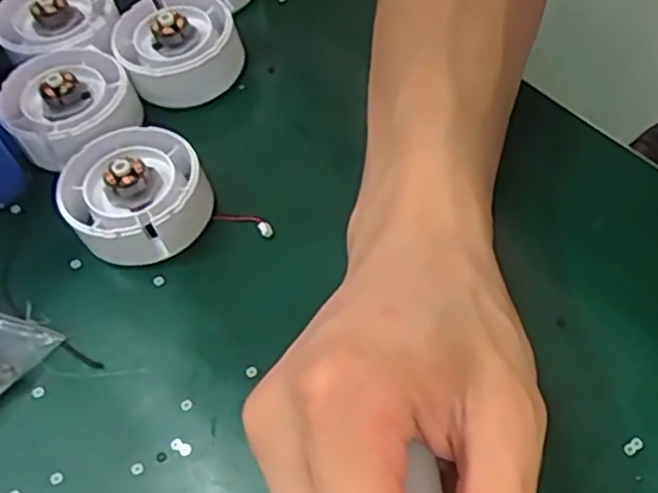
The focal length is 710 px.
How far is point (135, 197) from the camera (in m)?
0.27
